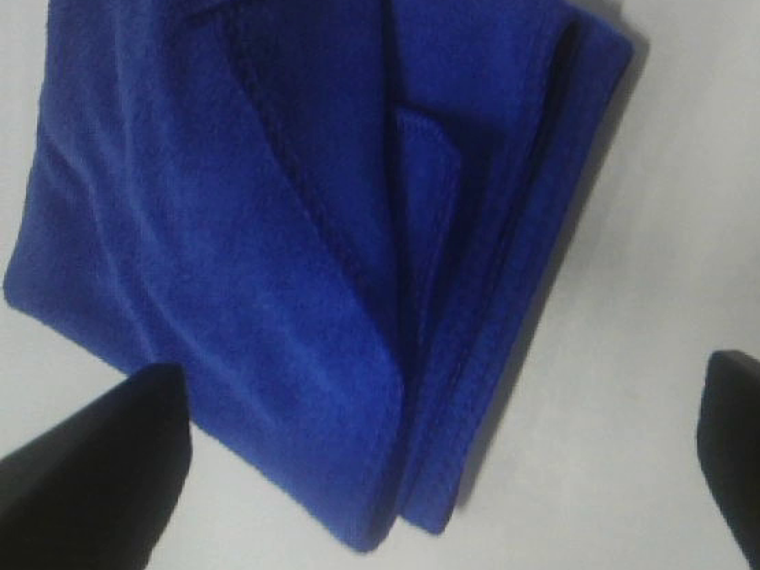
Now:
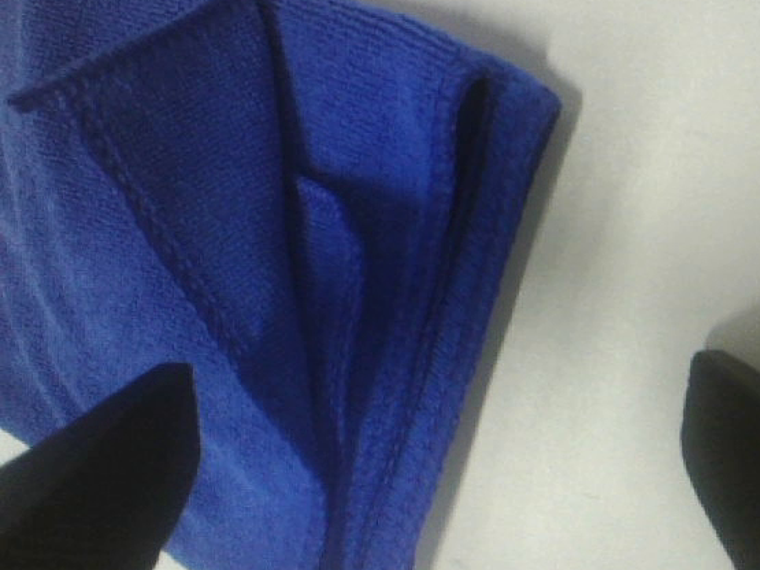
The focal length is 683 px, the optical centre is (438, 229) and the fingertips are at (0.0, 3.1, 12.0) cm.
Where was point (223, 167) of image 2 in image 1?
[338, 94]
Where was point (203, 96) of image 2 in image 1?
[325, 31]
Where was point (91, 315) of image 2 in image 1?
[191, 230]
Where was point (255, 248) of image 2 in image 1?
[362, 166]
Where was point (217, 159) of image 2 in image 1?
[333, 87]
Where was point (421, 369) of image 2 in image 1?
[492, 282]
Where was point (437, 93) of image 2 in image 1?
[536, 33]
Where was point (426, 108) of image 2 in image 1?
[524, 47]
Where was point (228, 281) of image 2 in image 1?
[337, 193]
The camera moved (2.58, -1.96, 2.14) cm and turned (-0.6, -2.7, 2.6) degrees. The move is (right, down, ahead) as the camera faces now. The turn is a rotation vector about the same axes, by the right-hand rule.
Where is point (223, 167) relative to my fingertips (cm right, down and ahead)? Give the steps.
Same point in image 1: (338, 94)
Lens distortion: small
With the camera's turn undone = (338, 94) rotated by (0.6, 2.7, -2.6) degrees = (364, 91)
Shift in x = 364 - 223 = 141 px
Pixels from centre = 364 - 438 = -74 px
Depth = (focal length * move right - pixels from centre * move ahead) / shift = (683 * 2.58 - (-74) * 2.14) / 141 = (1762.14 - (-158.36)) / 141 = 1920.5 / 141 = 13.6 cm
Right of the camera = (x - centre x) * depth / focal length = (223 - 438) * 13.6 / 683 = -4.3 cm
Down from the camera = (y - centre y) * depth / focal length = (167 - 229) * 13.6 / 683 = -1.2 cm
Offset = (right, down, depth) - fingertips = (-4.3, -1.2, 13.6) - (0.0, 3.1, 12.0) = (-4.3, -4.3, 1.6) cm
Between the fingers? no
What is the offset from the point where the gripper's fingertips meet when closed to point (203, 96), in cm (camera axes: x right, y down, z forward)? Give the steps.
Same point in image 1: (325, 31)
Lens distortion: small
With the camera's turn undone = (325, 31) rotated by (0.6, 2.7, -2.6) degrees = (349, 29)
Shift in x = 349 - 203 = 146 px
Pixels from centre = 349 - 438 = -89 px
Depth = (focal length * move right - pixels from centre * move ahead) / shift = (683 * 2.58 - (-89) * 2.14) / 146 = (1762.14 - (-190.46)) / 146 = 1952.6 / 146 = 13.4 cm
Right of the camera = (x - centre x) * depth / focal length = (203 - 438) * 13.4 / 683 = -4.6 cm
Down from the camera = (y - centre y) * depth / focal length = (96 - 229) * 13.4 / 683 = -2.6 cm
Offset = (right, down, depth) - fingertips = (-4.6, -2.6, 13.4) - (0.0, 3.1, 12.0) = (-4.6, -5.7, 1.4) cm
Between the fingers? no
